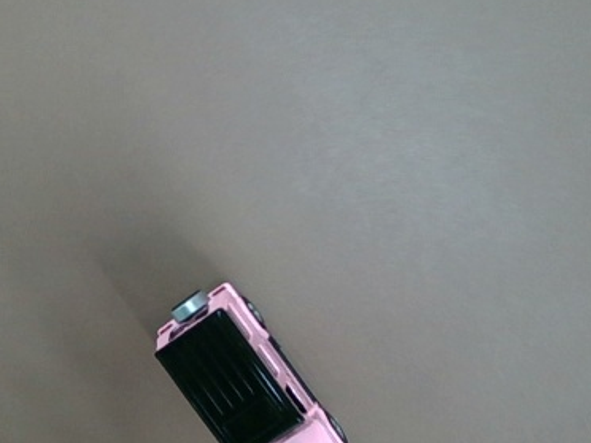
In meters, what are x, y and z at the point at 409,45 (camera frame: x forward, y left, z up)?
(0.334, -0.058, 0.092)

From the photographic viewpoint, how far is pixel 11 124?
13.06 inches

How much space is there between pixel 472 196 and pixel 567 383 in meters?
0.114

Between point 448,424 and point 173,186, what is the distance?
201 mm

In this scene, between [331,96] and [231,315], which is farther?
[331,96]

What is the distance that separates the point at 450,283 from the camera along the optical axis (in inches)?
13.48

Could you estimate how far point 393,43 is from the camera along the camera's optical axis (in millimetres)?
334

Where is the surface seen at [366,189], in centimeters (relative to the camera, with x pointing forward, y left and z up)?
(33.9, -3.7, 1.7)

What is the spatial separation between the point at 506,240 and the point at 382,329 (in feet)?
0.264

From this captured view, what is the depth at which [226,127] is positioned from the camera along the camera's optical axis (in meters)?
0.336

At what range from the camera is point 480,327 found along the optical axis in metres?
0.344

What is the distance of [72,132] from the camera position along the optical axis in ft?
1.093

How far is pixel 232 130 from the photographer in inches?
13.21

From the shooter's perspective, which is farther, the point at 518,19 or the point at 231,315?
the point at 518,19

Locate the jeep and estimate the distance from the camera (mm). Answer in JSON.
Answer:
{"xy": [251, 397], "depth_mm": 299}

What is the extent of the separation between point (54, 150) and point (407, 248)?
0.202 meters

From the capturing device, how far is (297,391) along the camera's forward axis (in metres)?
0.323
